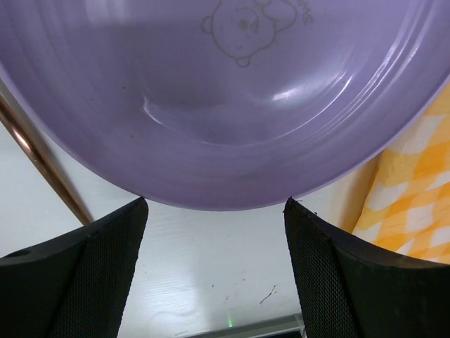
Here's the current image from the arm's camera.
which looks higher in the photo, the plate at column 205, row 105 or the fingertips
The plate at column 205, row 105

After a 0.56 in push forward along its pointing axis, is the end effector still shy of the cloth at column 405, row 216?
Yes

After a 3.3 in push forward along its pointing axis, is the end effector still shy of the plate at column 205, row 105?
No

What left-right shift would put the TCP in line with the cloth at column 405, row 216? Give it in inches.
6.1 in right

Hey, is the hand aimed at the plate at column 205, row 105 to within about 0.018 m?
No

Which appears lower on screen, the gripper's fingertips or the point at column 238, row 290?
The point at column 238, row 290

